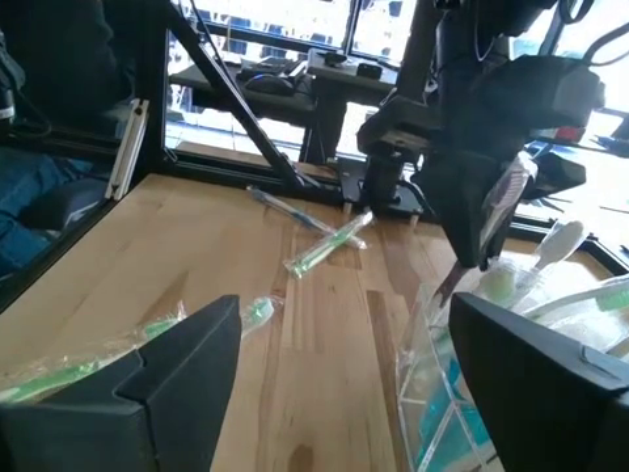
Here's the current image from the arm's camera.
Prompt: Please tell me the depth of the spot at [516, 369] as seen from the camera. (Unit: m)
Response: 0.079

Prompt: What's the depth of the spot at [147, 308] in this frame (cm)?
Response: 37.5

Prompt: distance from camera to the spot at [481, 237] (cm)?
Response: 29.4

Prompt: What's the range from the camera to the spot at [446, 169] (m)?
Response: 0.291

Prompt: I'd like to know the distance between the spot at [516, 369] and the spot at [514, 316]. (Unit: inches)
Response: 0.6

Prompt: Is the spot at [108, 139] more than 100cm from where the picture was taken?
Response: no

